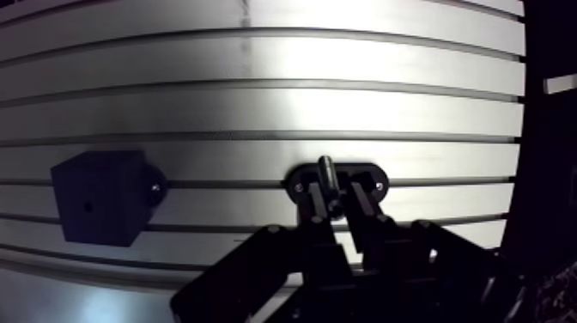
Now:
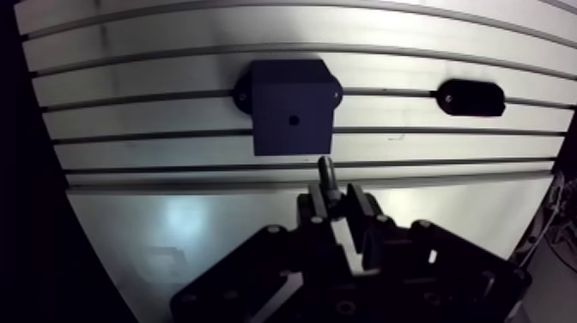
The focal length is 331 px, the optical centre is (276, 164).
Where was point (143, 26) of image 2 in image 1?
[11, 116]
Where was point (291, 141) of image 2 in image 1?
[92, 230]
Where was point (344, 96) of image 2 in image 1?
[170, 190]
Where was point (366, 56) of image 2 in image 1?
[189, 144]
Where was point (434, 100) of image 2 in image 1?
[283, 191]
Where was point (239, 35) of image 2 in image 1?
[74, 127]
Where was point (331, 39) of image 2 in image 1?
[150, 128]
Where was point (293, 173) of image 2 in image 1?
[141, 273]
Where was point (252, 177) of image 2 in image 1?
[104, 272]
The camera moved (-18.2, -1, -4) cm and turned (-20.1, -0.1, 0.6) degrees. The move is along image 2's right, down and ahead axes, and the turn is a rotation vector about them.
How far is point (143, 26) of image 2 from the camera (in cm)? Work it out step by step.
In image 1: (11, 116)
Lens distortion: too large to triangulate
Depth by eye ≈ 30.3 cm
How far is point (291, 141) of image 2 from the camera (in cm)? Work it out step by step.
In image 1: (92, 230)
Lens distortion: too large to triangulate
Depth by eye ≈ 30.9 cm
